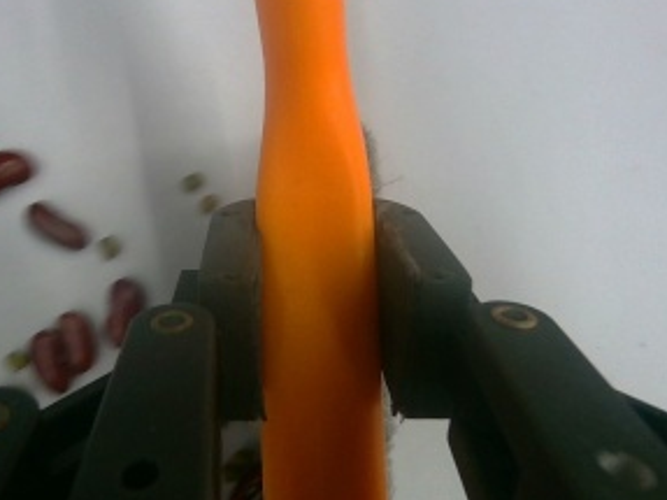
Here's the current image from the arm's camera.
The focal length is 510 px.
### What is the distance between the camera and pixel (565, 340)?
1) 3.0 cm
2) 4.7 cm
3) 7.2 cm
3

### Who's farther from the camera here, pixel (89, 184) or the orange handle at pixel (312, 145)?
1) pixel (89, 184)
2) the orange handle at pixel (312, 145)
1

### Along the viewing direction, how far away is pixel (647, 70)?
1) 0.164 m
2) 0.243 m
2

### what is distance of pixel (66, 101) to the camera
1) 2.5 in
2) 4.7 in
2

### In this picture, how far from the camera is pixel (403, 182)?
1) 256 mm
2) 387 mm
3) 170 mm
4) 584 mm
3

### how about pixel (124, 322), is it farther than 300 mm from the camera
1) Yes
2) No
2

